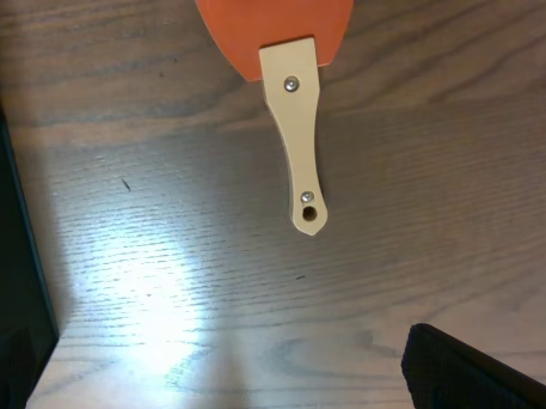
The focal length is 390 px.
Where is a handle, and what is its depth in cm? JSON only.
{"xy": [287, 59], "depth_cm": 23.2}
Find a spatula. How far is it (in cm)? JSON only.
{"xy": [276, 36], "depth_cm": 22.9}
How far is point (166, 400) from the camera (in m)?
0.346
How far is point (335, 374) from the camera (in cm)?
34.0
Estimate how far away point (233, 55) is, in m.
0.234
